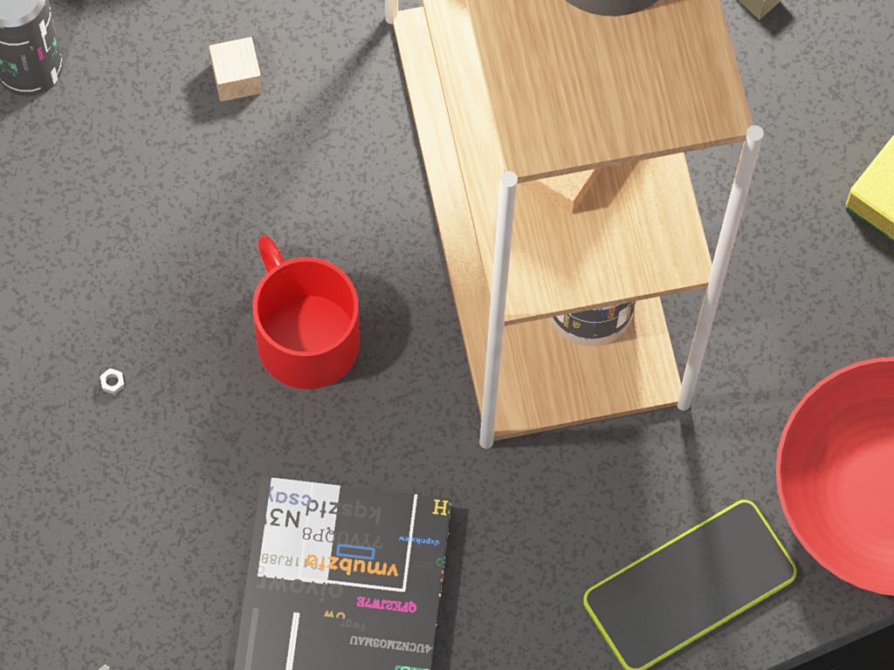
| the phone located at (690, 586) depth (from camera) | 238 cm |
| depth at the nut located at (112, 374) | 243 cm |
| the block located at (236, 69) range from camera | 249 cm |
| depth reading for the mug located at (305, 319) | 245 cm |
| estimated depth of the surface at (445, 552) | 237 cm |
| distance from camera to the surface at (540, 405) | 242 cm |
